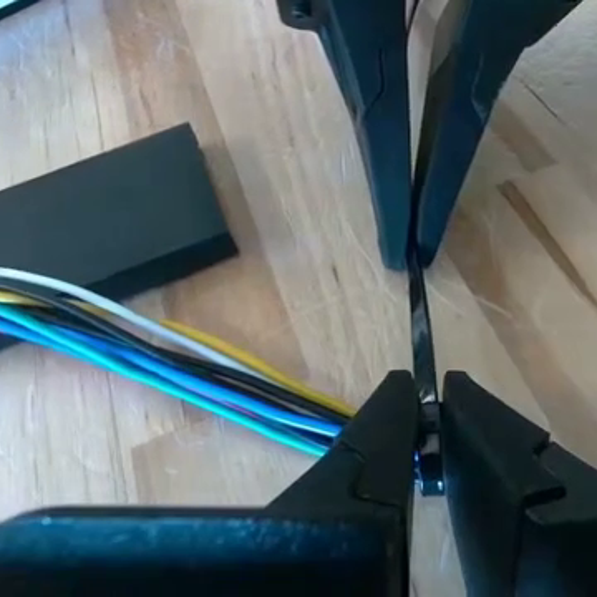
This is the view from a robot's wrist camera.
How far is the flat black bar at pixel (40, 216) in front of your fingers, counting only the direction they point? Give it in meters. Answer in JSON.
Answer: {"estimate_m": 0.051}
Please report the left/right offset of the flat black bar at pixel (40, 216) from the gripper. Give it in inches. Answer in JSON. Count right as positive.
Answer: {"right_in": -4.1}
